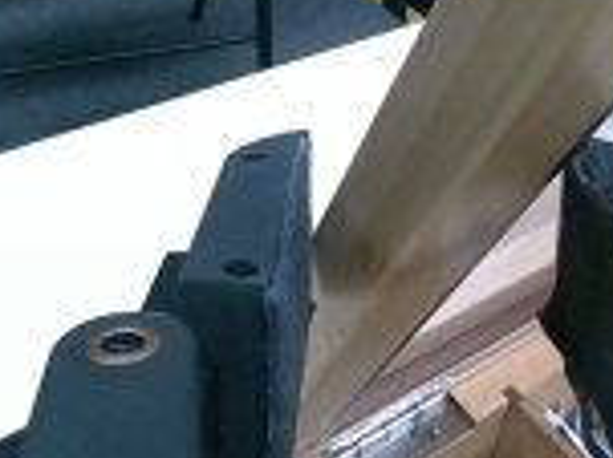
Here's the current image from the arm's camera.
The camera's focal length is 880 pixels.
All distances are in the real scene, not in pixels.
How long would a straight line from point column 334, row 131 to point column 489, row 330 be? Just about 21 cm.
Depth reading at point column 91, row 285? 35 cm from the camera.
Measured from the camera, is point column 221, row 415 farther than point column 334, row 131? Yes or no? no
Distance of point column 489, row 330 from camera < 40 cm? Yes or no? yes
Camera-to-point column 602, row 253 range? 8 cm or so.
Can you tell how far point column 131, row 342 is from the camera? Somewhere near 7 cm.
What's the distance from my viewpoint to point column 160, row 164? Its depth is about 40 cm.
